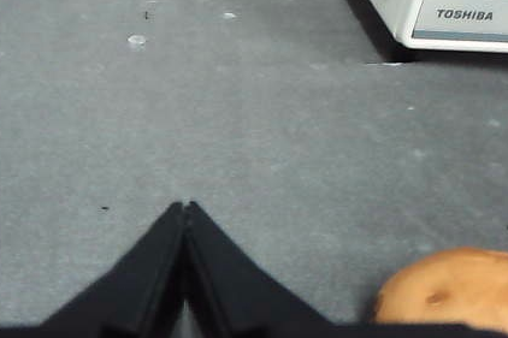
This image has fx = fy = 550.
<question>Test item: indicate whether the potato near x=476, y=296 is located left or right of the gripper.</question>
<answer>right</answer>
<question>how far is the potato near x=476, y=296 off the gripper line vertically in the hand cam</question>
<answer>0.060 m down</answer>
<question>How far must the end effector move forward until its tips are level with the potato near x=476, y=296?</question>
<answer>roughly 0.055 m</answer>
